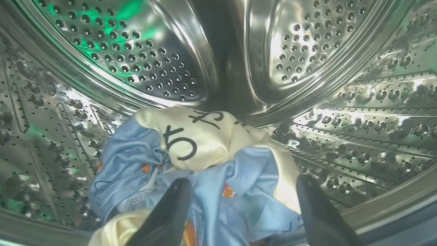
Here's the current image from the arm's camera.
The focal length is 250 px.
<question>the depth at the grey gasket at 432,244?
a: 10 cm
b: 16 cm</question>
<answer>a</answer>
<question>What's the distance to the clothes at 200,138 from the camera position?
a: 9 cm
b: 19 cm</question>
<answer>b</answer>
<question>Tell me the distance from the viewpoint to the point at 210,226.
a: 7 cm
b: 13 cm</question>
<answer>b</answer>
<question>As seen in the photo, which lies farther from the camera: the point at 207,64 or the point at 129,182?
a: the point at 207,64
b: the point at 129,182</question>
<answer>a</answer>
<question>how about the point at 227,175, is it farther than 30 cm from the camera
a: No
b: Yes</question>
<answer>a</answer>
<question>Quick one: depth of the point at 245,32?
a: 128 cm
b: 34 cm
c: 248 cm
d: 66 cm</question>
<answer>b</answer>
<question>dist the point at 245,32 to the grey gasket at 432,244?
a: 31 cm
b: 9 cm
c: 17 cm</question>
<answer>a</answer>
<question>How far is the point at 175,142 from the clothes at 200,138?
a: 2 cm
b: 6 cm
c: 4 cm</question>
<answer>a</answer>
